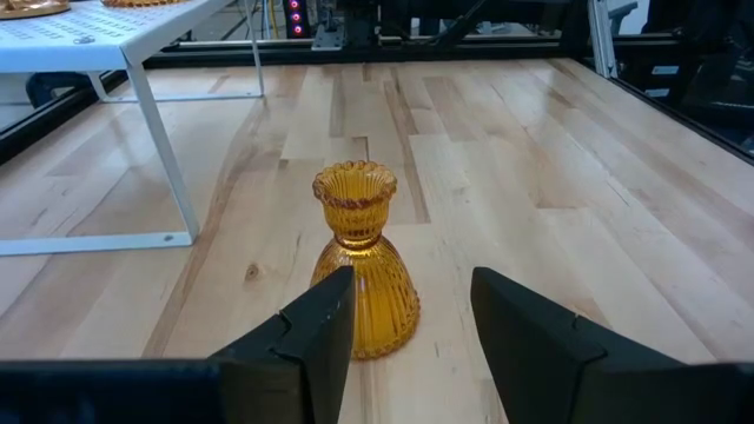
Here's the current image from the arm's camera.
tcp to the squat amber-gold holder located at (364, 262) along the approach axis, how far 2.7 inches
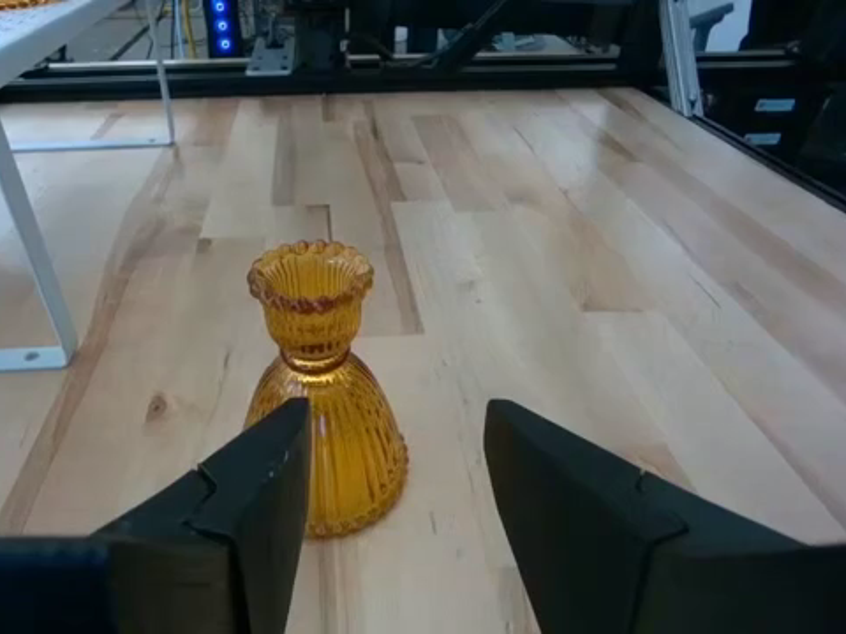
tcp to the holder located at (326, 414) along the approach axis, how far 2.7 inches
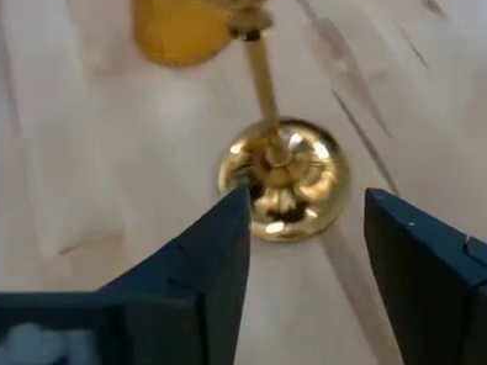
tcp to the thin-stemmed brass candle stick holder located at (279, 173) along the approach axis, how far 3.6 inches
